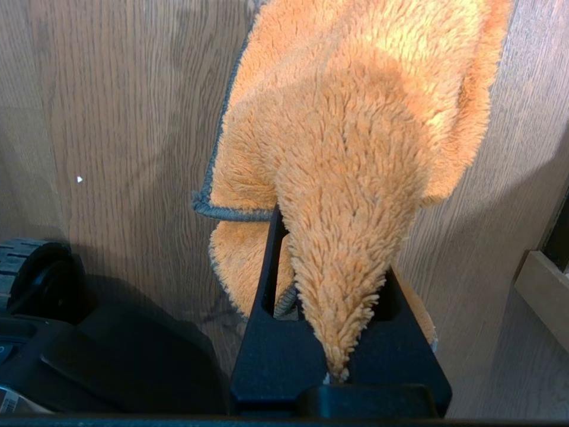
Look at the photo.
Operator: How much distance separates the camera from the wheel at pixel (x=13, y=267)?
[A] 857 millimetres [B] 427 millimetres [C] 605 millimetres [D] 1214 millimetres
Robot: B
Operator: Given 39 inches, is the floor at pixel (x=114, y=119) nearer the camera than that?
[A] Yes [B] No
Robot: A
